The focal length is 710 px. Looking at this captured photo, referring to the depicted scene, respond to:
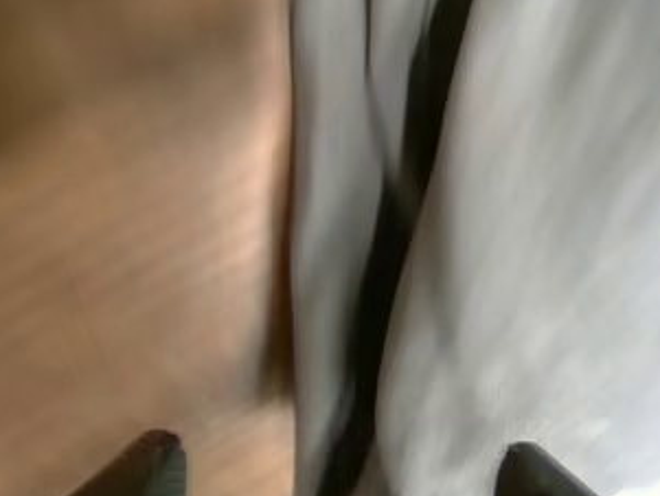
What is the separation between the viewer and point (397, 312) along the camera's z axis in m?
0.15

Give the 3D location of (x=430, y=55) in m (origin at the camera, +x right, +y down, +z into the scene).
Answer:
(0.018, -0.035, 0.128)

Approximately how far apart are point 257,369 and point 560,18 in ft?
0.31

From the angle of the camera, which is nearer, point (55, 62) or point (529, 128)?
point (55, 62)

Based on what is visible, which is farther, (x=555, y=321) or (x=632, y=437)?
(x=632, y=437)

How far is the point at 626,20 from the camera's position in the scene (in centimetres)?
13.3

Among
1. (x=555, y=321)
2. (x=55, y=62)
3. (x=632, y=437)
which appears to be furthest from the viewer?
(x=632, y=437)

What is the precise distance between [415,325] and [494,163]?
1.57 inches

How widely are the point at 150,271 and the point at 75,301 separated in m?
0.02

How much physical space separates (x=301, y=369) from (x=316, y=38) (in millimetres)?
72

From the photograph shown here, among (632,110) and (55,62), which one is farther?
(632,110)

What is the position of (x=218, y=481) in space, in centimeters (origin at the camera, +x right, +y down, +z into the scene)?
(-2.6, 5.5, 17.1)

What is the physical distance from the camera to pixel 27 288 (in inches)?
5.38

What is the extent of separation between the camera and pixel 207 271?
143 millimetres

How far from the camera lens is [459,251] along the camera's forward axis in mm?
150

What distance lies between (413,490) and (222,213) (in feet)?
0.30

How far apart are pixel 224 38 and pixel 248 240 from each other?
0.04 metres

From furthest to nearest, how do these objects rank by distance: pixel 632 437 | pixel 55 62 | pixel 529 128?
pixel 632 437, pixel 529 128, pixel 55 62

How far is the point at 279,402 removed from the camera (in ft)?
0.54

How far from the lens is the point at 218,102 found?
126mm

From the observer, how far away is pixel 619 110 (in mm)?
142

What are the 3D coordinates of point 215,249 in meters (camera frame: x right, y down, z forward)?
(-0.022, 0.000, 0.141)

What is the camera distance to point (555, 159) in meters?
0.14
